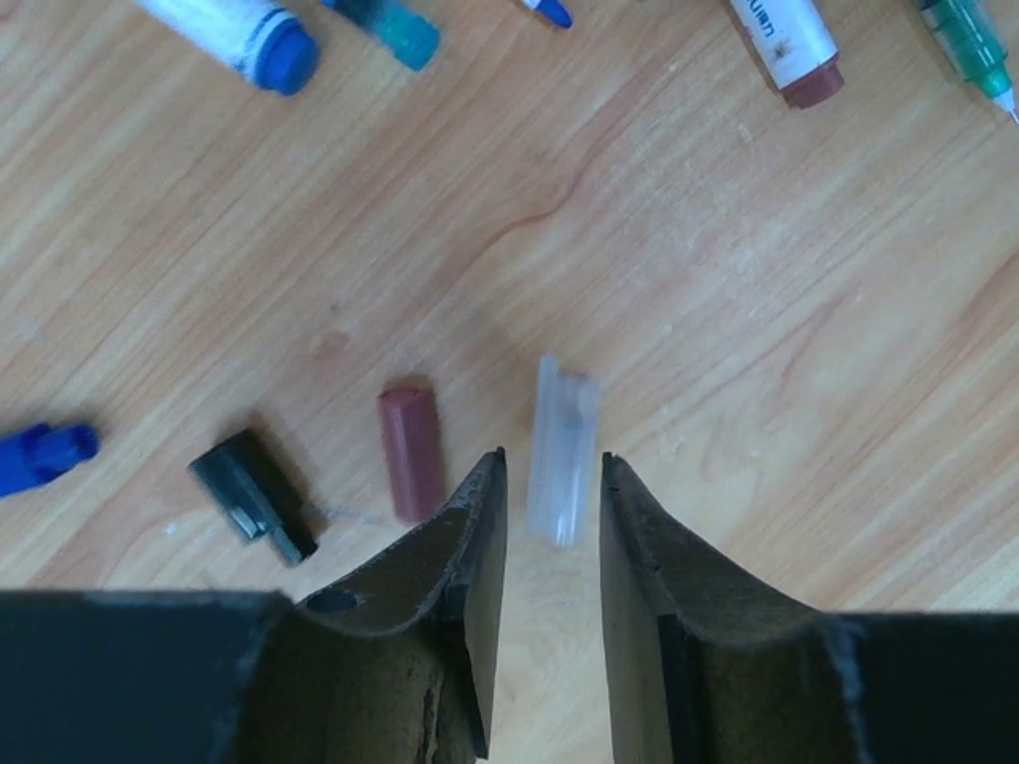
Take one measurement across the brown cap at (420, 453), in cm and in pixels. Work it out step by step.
Actual size ≈ 1.2 cm
Endpoints: (388, 458), (440, 451)
Apparent size = √((440 - 388)² + (458 - 451)²) = 52 px
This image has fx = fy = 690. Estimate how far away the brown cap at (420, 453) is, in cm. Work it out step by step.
Distance from the camera = focal length × actual size / apparent size = 690 × 1.2 / 52 = 15.9 cm
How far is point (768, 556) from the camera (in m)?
0.178
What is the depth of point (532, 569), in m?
0.176
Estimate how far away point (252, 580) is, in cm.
17.4
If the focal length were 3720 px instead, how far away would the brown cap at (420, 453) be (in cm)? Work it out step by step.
Distance from the camera = focal length × actual size / apparent size = 3720 × 1.2 / 52 = 85.8 cm
